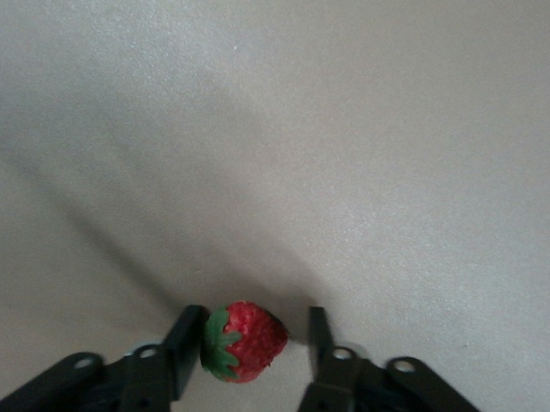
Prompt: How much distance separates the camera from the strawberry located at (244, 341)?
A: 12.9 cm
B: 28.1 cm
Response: A: 12.9 cm

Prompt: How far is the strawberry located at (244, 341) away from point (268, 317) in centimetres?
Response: 1.6 cm

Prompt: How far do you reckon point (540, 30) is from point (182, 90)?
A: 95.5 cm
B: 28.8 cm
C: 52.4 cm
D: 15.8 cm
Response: D: 15.8 cm

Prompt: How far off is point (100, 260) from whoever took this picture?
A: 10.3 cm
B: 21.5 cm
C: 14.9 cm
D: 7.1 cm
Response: C: 14.9 cm

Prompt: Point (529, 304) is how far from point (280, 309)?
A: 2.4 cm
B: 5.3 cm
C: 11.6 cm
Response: C: 11.6 cm

